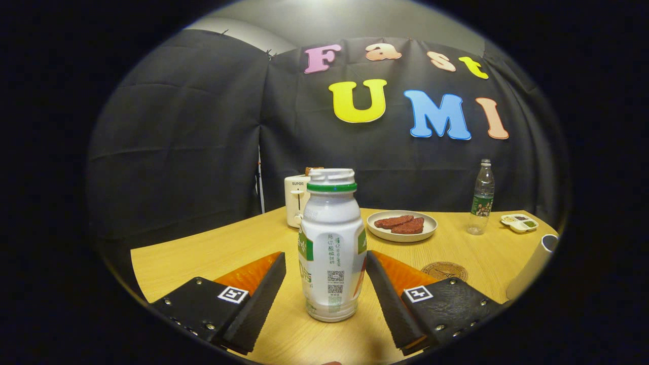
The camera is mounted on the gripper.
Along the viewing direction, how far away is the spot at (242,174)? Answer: It's roughly 79.7cm from the lens.
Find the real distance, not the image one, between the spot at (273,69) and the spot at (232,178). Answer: That's roughly 84.2cm.
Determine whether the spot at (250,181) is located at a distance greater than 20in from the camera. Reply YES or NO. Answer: YES
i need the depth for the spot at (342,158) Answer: About 80.7cm from the camera.
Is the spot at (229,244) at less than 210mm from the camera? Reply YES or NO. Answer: NO
